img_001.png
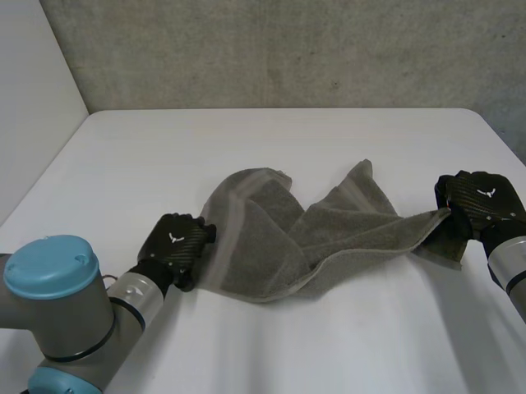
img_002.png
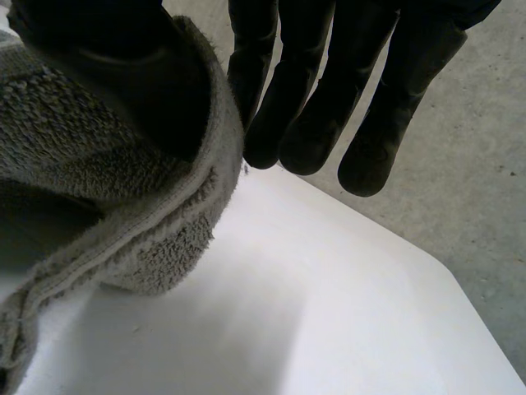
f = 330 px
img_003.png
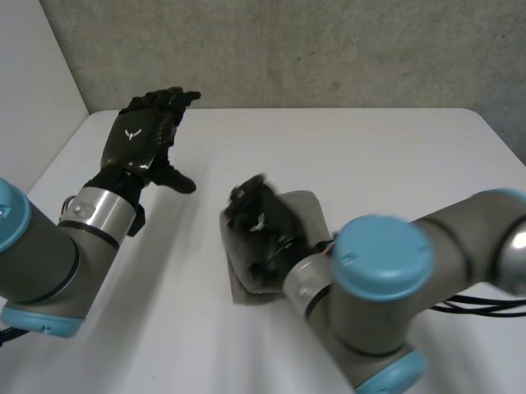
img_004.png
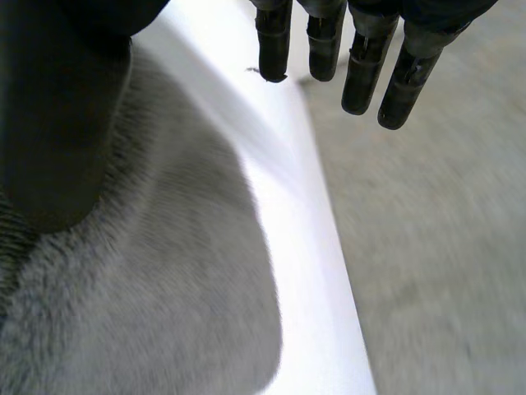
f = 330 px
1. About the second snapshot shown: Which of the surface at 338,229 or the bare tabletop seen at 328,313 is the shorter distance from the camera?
bare tabletop seen at 328,313
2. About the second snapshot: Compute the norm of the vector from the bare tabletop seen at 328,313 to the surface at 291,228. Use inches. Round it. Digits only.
6
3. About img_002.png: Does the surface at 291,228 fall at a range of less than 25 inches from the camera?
yes
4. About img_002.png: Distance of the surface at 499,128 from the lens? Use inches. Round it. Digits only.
23
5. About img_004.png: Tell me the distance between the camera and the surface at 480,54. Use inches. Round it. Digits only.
22
